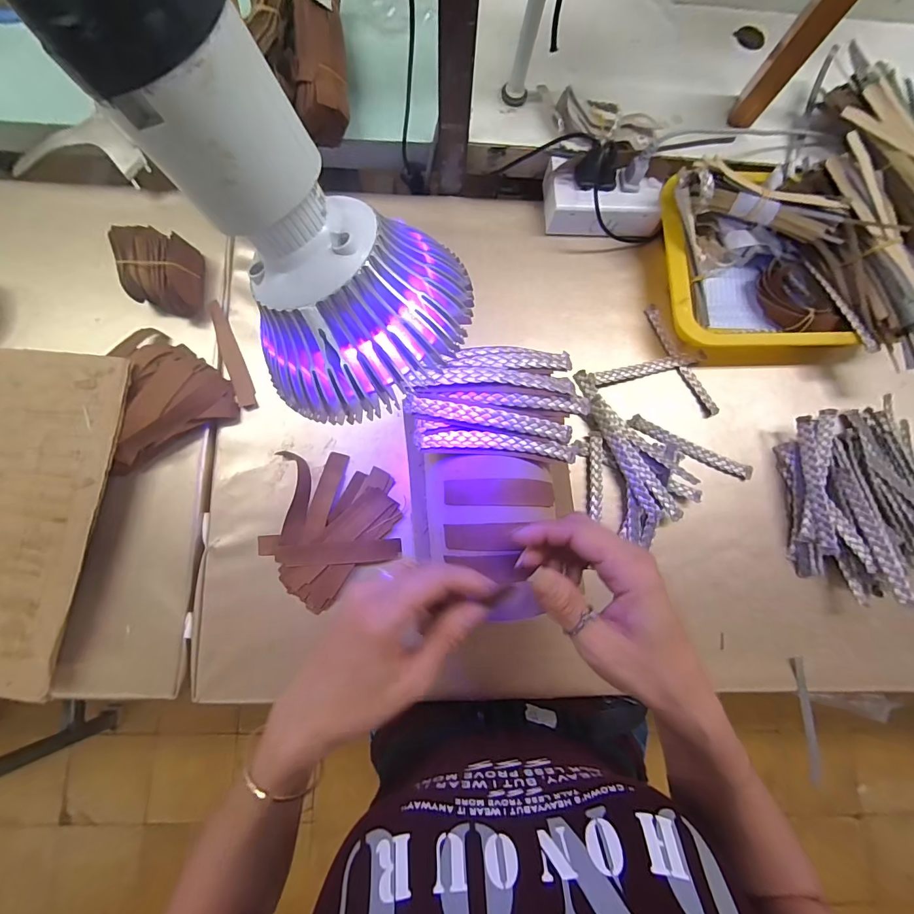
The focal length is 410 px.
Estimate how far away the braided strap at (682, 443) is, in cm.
43.0
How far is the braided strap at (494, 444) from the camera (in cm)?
31.4
